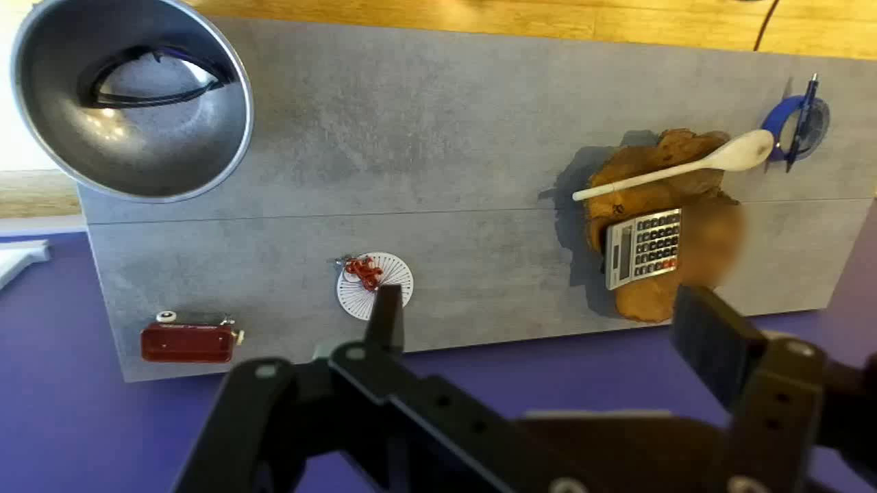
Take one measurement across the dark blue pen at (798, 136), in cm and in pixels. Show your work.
Physical span ≈ 14.5 cm
Edge pixels: (788, 171), (817, 73)
Apparent span = √((817 - 788)² + (171 - 73)²) = 102 px
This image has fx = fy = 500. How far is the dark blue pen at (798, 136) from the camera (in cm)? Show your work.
Distance = focal length × physical span / apparent span = 500 × 14.5 / 102 = 71.1 cm
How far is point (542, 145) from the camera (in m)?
0.68
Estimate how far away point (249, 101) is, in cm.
49.0
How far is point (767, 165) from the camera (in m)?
0.78
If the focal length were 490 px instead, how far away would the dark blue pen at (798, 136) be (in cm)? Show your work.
Distance = focal length × physical span / apparent span = 490 × 14.5 / 102 = 69.7 cm
